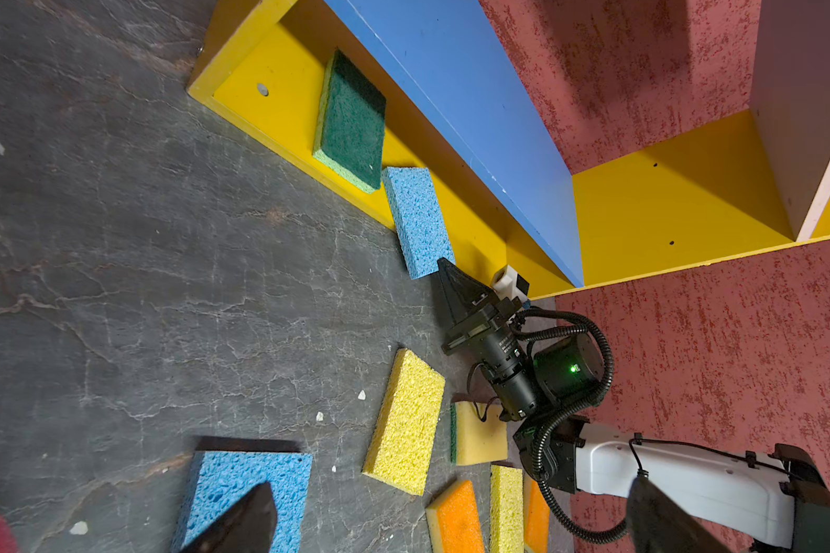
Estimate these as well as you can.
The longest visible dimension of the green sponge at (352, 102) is 0.119 meters.
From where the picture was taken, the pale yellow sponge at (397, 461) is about 0.341 meters away.
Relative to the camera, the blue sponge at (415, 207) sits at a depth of 0.417 meters.
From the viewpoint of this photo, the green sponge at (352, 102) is 0.354 meters away.
